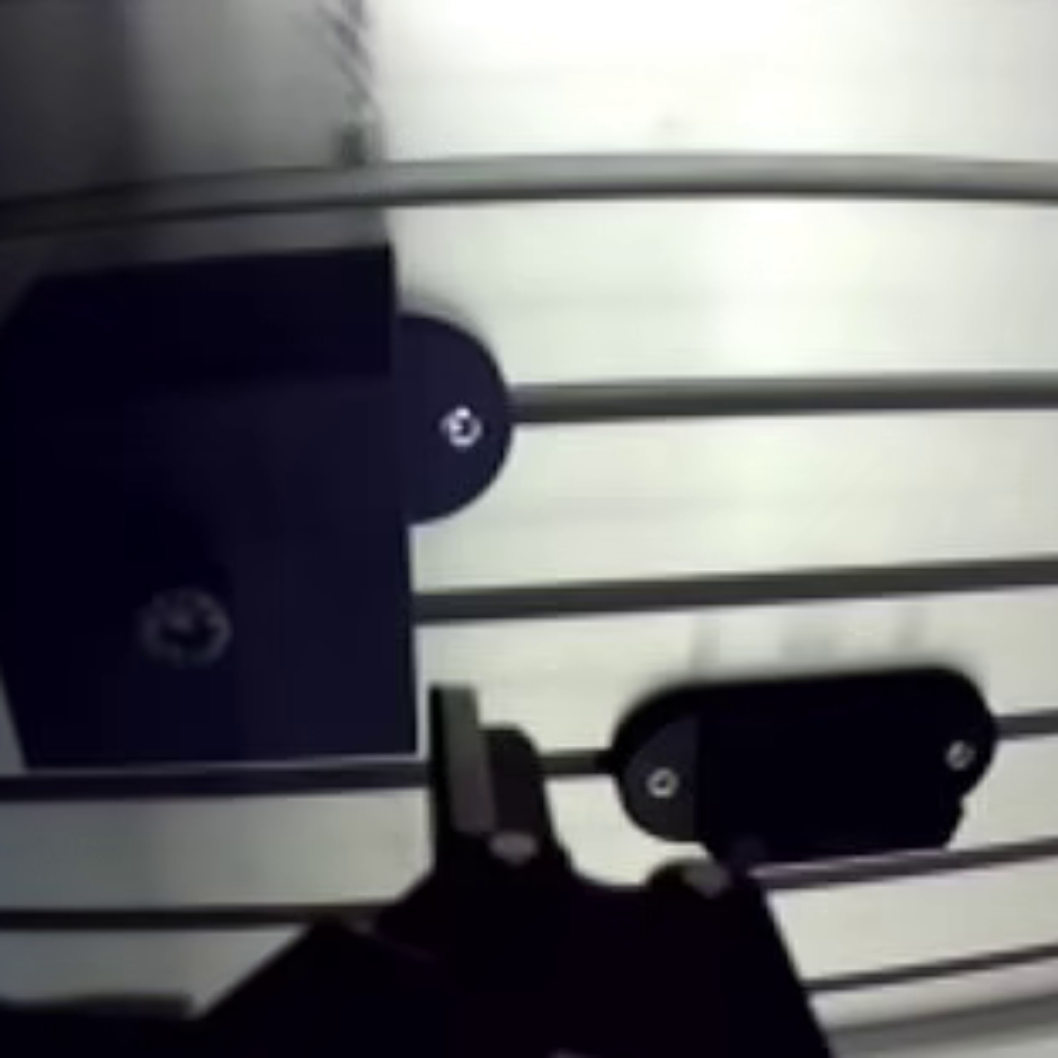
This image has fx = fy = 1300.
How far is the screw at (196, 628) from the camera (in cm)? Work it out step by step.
Actual size ≈ 1.5 cm
Edge pixels: (140, 628), (231, 628)
Size in pixels = 231 − 140 = 91 px
Depth = focal length × actual size / size in pixels = 1300 × 1.5 / 91 = 21.4 cm
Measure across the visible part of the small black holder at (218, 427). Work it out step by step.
Actual size ≈ 9.5 cm
Edge pixels: (214, 263), (249, 759)
Size in pixels = √((249 − 214)² + (759 − 263)²) = 497 px
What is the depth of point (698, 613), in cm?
30.4
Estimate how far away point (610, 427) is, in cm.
27.7
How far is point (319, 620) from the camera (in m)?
0.218
